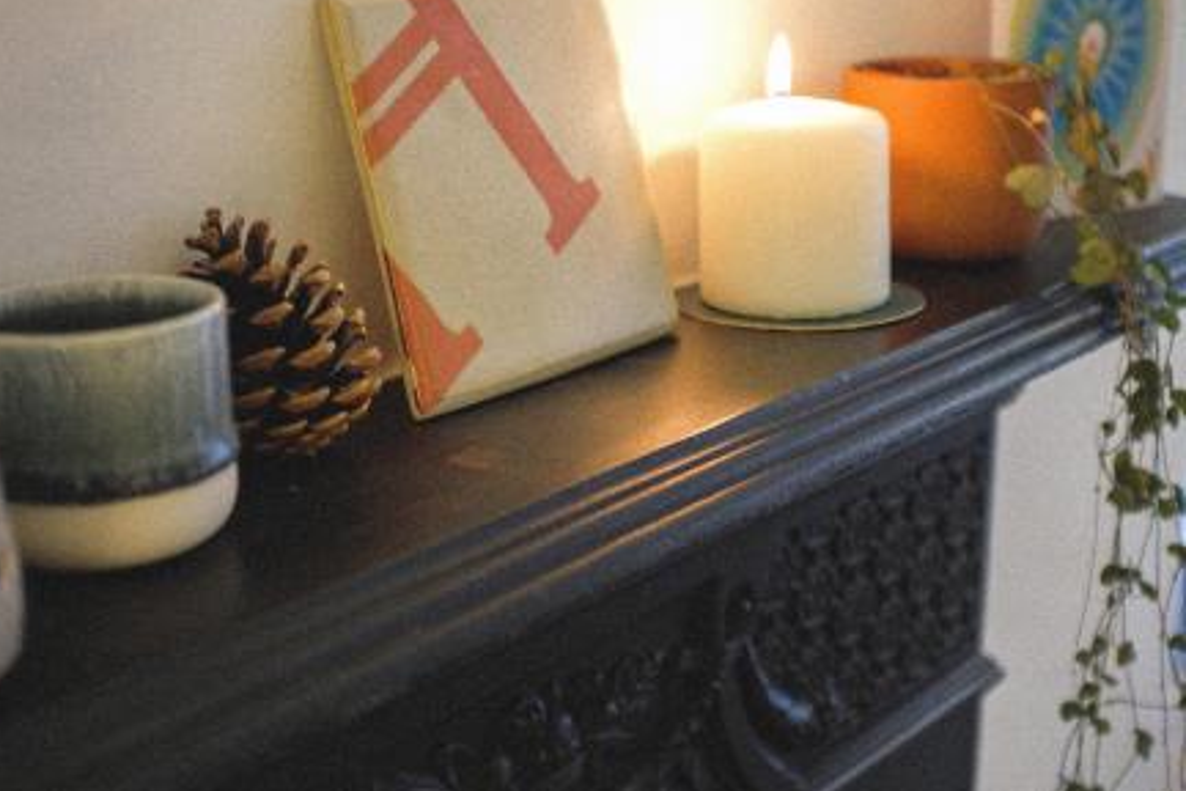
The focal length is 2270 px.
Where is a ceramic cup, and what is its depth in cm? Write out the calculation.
Pixel: (105, 413)
Opposite edges: (42, 284), (171, 553)
Apparent size = sqrt((171 - 42)**2 + (553 - 284)**2) = 298 px
Physical size ~ 8.5 cm
Depth = focal length * physical size / apparent size = 2270 * 8.5 / 298 = 64.7 cm
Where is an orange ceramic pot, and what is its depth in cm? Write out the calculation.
Pixel: (956, 152)
Opposite edges: (934, 59), (984, 259)
Apparent size = sqrt((984 - 934)**2 + (259 - 59)**2) = 206 px
Physical size ~ 8.5 cm
Depth = focal length * physical size / apparent size = 2270 * 8.5 / 206 = 93.7 cm
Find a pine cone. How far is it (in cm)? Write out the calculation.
Pixel: (286, 339)
Opposite edges: (215, 207), (330, 440)
Apparent size = sqrt((330 - 215)**2 + (440 - 207)**2) = 260 px
Physical size ~ 8.2 cm
Depth = focal length * physical size / apparent size = 2270 * 8.2 / 260 = 71.6 cm
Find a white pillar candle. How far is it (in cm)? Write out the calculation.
Pixel: (794, 207)
Opposite edges: (783, 61), (794, 317)
Apparent size = sqrt((794 - 783)**2 + (317 - 61)**2) = 256 px
Physical size ~ 9.8 cm
Depth = focal length * physical size / apparent size = 2270 * 9.8 / 256 = 86.9 cm
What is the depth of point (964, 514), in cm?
101.8
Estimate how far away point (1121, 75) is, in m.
1.106
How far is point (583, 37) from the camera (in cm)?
83.6
